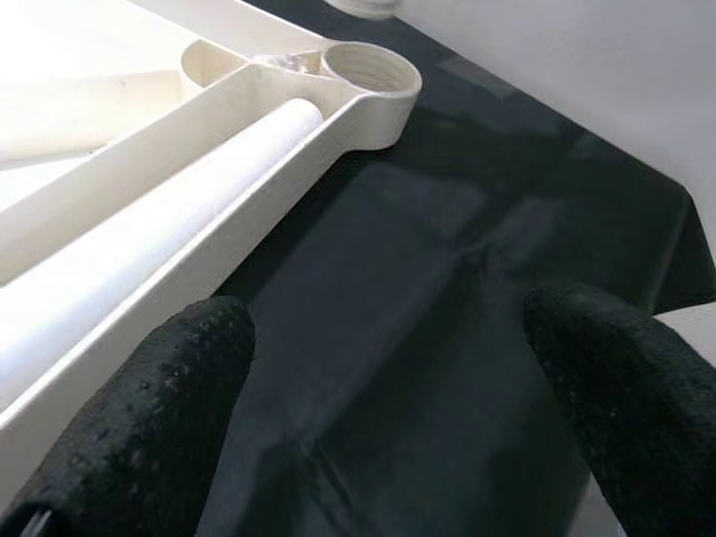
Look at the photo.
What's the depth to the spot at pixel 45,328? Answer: The camera is 123 mm from the spot at pixel 45,328.
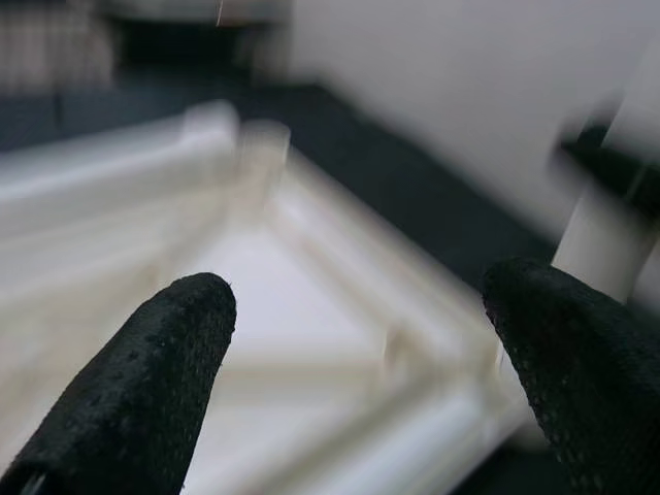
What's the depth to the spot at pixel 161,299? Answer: The camera is 81 mm from the spot at pixel 161,299.
